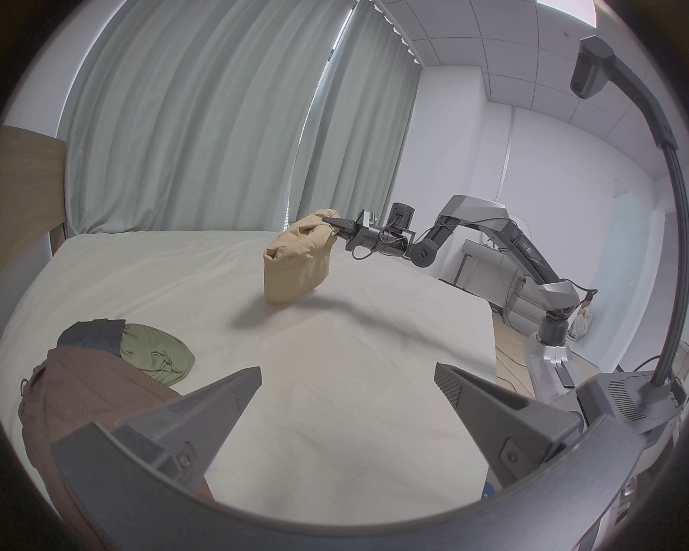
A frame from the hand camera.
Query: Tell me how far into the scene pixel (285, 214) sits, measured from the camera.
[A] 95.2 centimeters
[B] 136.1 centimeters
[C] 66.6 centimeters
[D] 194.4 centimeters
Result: B
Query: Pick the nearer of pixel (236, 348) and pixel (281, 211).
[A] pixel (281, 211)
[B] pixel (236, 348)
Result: B
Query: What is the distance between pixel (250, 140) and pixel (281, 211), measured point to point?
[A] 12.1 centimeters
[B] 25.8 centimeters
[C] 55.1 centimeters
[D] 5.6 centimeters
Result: C
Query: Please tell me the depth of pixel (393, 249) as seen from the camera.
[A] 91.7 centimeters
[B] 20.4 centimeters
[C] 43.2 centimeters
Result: C
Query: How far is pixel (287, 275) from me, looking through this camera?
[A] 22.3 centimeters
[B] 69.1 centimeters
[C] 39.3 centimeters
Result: C
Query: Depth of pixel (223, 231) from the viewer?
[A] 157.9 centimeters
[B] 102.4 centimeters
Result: B
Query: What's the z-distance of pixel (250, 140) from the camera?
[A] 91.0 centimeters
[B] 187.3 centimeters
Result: A
